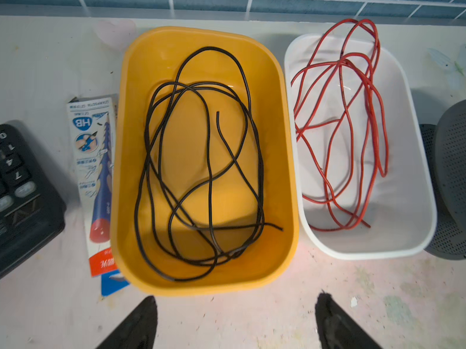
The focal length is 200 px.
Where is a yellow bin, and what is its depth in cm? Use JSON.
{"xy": [156, 54], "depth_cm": 22.8}
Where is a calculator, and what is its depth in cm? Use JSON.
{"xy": [11, 203], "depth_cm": 19.0}
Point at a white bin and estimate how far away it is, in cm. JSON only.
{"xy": [400, 215], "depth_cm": 24.9}
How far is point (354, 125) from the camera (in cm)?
30.0
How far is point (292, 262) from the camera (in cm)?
25.0
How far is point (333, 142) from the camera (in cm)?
28.9
